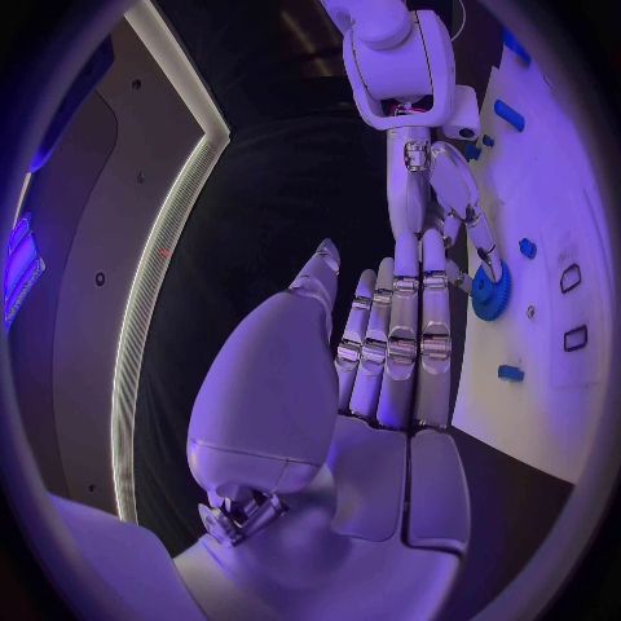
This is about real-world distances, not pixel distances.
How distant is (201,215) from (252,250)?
0.69 meters

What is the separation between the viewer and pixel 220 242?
883 mm

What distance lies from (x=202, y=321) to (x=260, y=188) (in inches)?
25.64

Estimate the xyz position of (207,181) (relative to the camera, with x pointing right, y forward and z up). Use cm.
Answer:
(-87.8, 116.5, 86.1)

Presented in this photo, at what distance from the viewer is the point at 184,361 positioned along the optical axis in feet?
2.62

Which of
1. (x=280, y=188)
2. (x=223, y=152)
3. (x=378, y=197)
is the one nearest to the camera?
(x=378, y=197)

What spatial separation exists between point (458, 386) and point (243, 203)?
1.08m

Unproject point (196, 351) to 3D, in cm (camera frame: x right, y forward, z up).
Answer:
(-60.0, 78.1, -16.5)

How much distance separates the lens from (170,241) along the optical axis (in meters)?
1.10

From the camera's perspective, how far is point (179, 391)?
30.31 inches

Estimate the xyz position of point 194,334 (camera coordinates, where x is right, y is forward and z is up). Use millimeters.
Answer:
(-626, 809, -99)

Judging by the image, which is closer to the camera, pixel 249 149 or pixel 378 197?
pixel 378 197

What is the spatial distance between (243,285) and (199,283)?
35.8cm

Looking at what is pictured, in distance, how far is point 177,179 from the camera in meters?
1.07

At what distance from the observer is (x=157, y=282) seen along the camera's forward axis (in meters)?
1.06

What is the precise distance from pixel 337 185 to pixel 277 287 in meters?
0.44

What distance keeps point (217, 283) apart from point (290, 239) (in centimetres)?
42.1

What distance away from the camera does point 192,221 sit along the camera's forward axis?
109.4 centimetres

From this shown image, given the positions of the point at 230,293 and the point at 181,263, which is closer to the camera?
the point at 230,293

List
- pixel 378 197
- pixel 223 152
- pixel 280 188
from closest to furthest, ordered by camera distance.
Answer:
pixel 378 197 < pixel 280 188 < pixel 223 152

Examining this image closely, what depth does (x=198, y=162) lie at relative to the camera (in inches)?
45.46

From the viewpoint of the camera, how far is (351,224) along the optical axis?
0.63 meters
